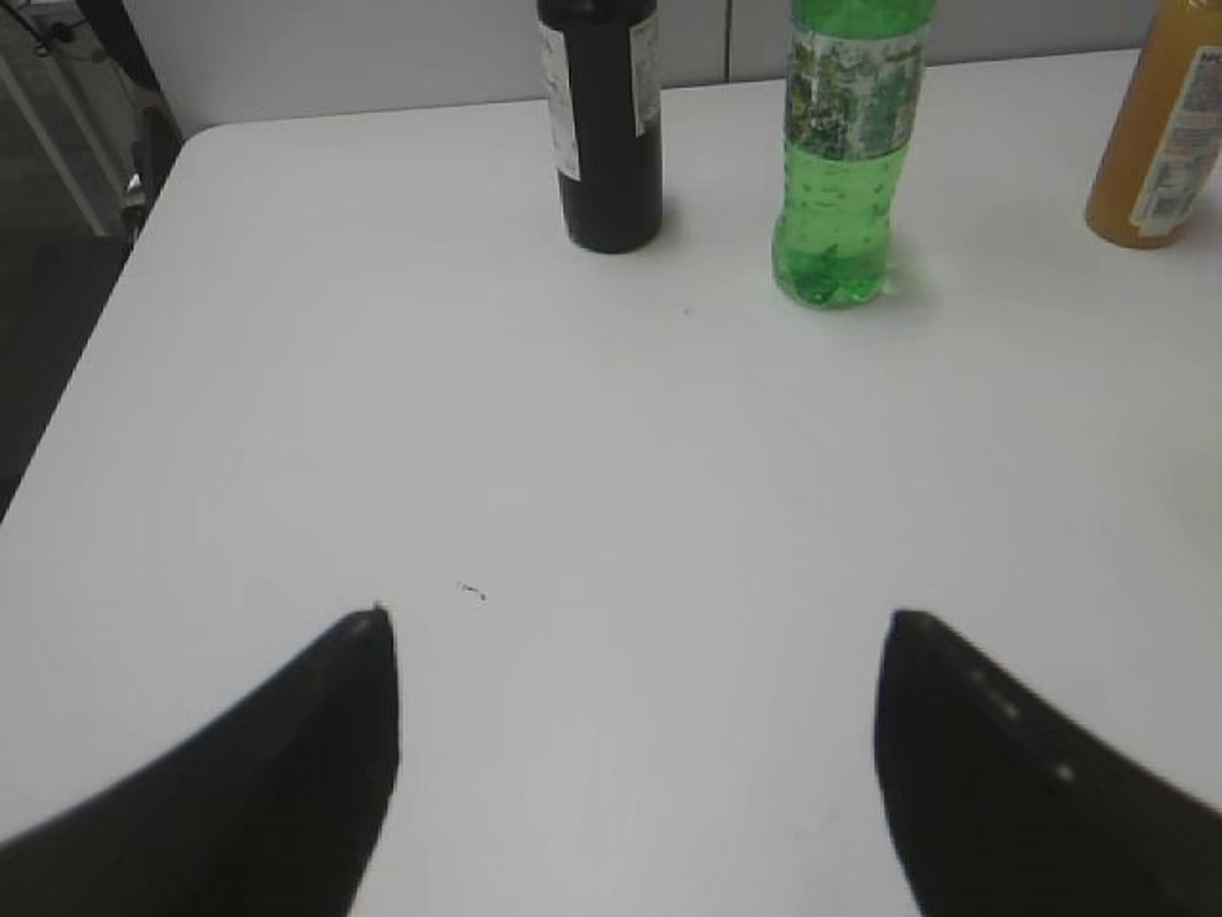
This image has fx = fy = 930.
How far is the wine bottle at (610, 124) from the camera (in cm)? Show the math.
True size ≈ 5.4 cm
Edge pixels: (553, 126), (660, 123)
Size in pixels = sqrt((660 - 553)^2 + (126 - 123)^2) = 107 px
Distance from the camera = focal length * true size / size in pixels = 930 * 5.4 / 107 = 46.9 cm
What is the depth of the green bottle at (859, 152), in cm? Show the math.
True size ≈ 5.2 cm
Edge pixels: (785, 146), (903, 156)
Size in pixels = sqrt((903 - 785)^2 + (156 - 146)^2) = 118 px
Distance from the camera = focal length * true size / size in pixels = 930 * 5.2 / 118 = 41.0 cm
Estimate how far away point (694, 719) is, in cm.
33.5
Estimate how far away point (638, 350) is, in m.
0.462
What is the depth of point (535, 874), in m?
0.303
